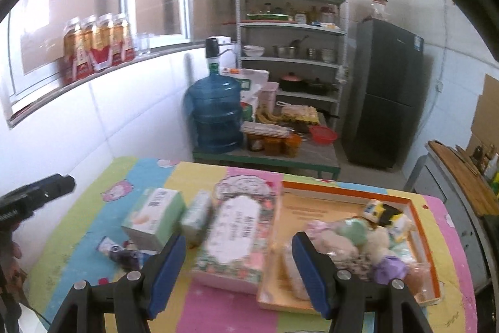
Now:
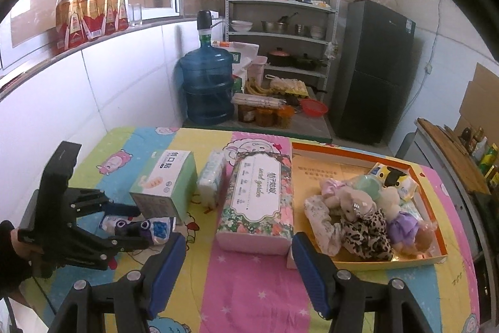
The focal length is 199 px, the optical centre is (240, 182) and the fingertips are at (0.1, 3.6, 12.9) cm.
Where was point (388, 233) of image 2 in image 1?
[371, 278]
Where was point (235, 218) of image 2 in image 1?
[206, 259]
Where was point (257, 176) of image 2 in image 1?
[235, 219]
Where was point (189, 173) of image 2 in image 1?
[175, 211]
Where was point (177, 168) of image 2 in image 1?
[163, 208]
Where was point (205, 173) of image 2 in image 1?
[188, 213]
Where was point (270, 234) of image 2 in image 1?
[236, 278]
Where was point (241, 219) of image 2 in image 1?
[212, 261]
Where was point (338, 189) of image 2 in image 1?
[320, 232]
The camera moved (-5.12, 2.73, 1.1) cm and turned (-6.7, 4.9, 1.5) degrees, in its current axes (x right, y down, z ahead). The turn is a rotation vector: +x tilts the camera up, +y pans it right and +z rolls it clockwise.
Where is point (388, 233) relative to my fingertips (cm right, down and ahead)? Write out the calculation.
Match in image 1: (371, 278)
Lens distortion: too large to triangulate
Estimated depth: about 22.6 cm
Right of the camera: about 21.7 cm
Down from the camera: about 7.5 cm
Offset = (right, down, depth) - fingertips = (21.7, 7.5, 22.6) - (0.1, 3.6, 12.9) = (21.6, 3.9, 9.7) cm
Would the fingertips close on that exact spot? no
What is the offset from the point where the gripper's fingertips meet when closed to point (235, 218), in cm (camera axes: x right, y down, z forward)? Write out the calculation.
Match in image 1: (206, 259)
Lens distortion: small
Corrected for the turn = (206, 259) rotated by (6.7, -4.9, -1.5) degrees = (192, 235)
Parallax in x = 192 - 235 = -43 px
Pixels from centre = 192 - 240 = -48 px
Depth = (focal length * move right - pixels from centre * move ahead) / parallax = (199 * (-5.12) - (-48) * 1.1) / (-43) = (-1018.88 - (-52.8)) / (-43) = -966.08 / (-43) = 22.5 cm
Right of the camera = (x - centre x) * depth / focal length = (235 - 240) * 22.5 / 199 = -0.6 cm
Down from the camera = (y - centre y) * depth / focal length = (218 - 182) * 22.5 / 199 = 4.1 cm
Offset = (right, down, depth) - fingertips = (-0.6, 4.1, 22.5) - (0.1, 3.6, 12.9) = (-0.7, 0.5, 9.6) cm
Would the fingertips close on that exact spot? no
